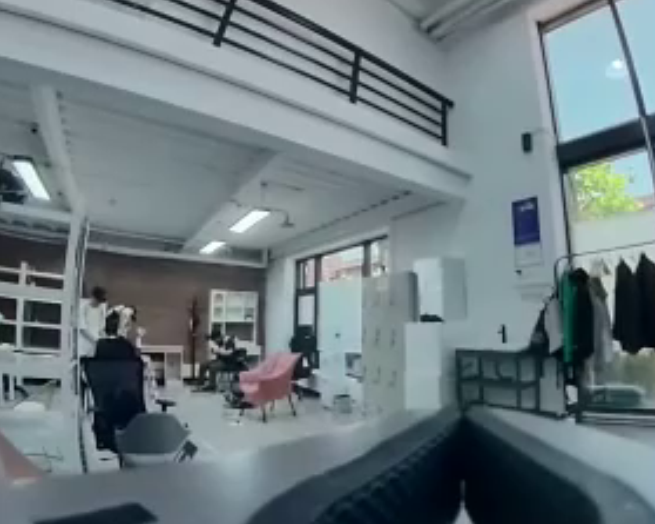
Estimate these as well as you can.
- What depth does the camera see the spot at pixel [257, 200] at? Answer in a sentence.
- Relative to the camera, the spot at pixel [257, 200] sits at a depth of 455.9 cm.
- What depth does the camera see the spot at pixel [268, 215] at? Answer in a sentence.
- Relative to the camera, the spot at pixel [268, 215] sits at a depth of 443.7 cm.
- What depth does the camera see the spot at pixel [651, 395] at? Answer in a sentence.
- Relative to the camera, the spot at pixel [651, 395] sits at a depth of 207.0 cm.
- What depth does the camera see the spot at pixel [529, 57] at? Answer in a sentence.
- Relative to the camera, the spot at pixel [529, 57] sits at a depth of 289.4 cm.
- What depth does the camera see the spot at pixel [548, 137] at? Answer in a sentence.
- Relative to the camera, the spot at pixel [548, 137] sits at a depth of 276.7 cm.
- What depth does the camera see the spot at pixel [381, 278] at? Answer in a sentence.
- Relative to the camera, the spot at pixel [381, 278] sits at a depth of 408.7 cm.
